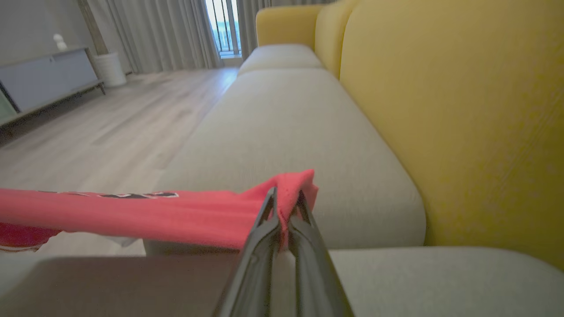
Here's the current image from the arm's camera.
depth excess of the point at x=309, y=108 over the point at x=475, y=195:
34.9 cm.
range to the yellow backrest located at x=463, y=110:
34.0 cm.
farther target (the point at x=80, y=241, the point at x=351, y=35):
The point at x=351, y=35.
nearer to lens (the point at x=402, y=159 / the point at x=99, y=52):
The point at x=402, y=159.
